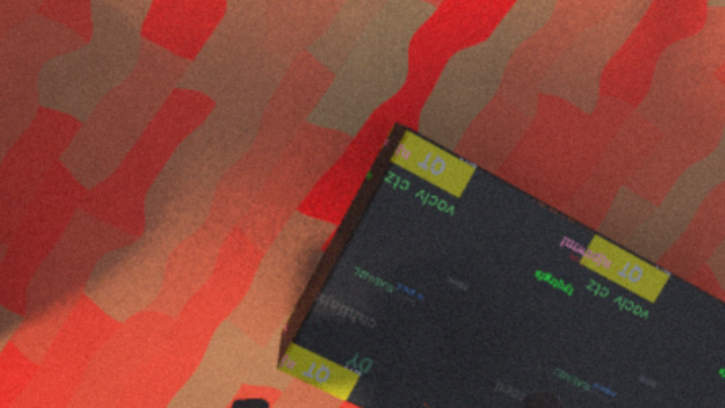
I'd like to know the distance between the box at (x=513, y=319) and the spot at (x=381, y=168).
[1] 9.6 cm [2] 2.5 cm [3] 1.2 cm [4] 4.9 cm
[4]
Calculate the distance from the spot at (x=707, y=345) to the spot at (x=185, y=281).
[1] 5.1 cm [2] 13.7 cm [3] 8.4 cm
[2]
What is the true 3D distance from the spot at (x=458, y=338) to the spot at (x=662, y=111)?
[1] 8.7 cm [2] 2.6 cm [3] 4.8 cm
[1]
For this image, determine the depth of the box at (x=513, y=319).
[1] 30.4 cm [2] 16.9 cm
[2]
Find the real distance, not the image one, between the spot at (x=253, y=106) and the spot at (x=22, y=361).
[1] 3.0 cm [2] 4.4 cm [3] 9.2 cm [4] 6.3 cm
[3]
